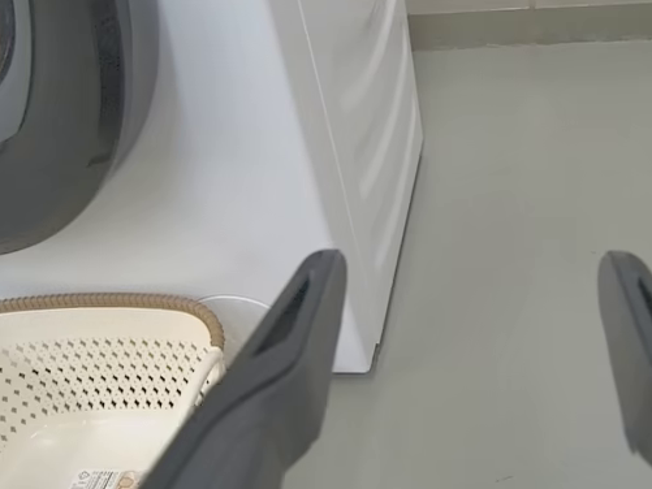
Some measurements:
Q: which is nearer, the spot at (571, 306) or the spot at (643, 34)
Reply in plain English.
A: It looks like the spot at (571, 306) is nearer.
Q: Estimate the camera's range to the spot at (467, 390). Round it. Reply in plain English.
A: About 63 cm.
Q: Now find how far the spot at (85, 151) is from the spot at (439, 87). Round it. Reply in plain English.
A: Approximately 80 cm.
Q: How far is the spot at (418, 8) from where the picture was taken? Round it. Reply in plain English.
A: I'd say 124 cm.
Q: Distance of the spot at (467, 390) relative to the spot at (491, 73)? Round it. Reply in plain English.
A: About 71 cm, straight-line.
